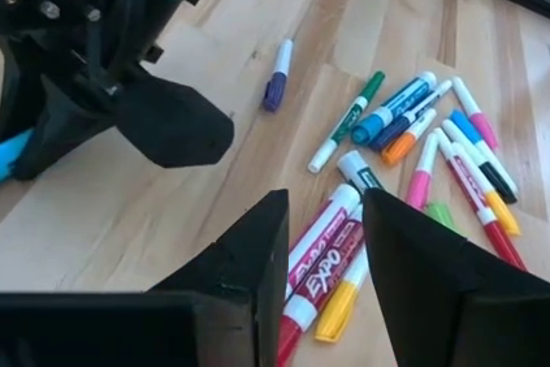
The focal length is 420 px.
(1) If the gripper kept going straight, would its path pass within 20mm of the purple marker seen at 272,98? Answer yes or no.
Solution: No
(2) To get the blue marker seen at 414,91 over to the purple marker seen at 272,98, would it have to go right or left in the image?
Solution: left
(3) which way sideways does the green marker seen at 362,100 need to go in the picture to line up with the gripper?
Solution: left
